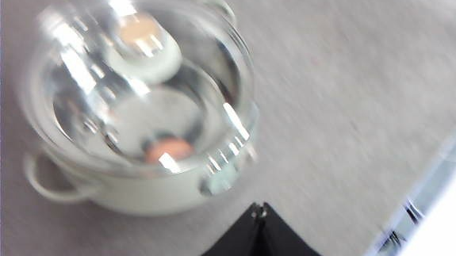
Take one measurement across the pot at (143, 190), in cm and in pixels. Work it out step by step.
Actual size ≈ 23.3 cm
Opposite edges: (21, 105), (250, 91)
Size in the image = sqrt((250 - 21)^2 + (105 - 91)^2) = 229 px
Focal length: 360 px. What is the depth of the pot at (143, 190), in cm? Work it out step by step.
Distance = focal length * actual size / size in the image = 360 * 23.3 / 229 = 36.6 cm
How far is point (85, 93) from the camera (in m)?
0.417
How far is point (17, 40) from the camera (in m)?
0.556
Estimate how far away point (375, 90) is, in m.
0.617
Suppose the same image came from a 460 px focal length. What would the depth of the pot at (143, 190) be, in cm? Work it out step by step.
Distance = focal length * actual size / size in the image = 460 * 23.3 / 229 = 46.8 cm
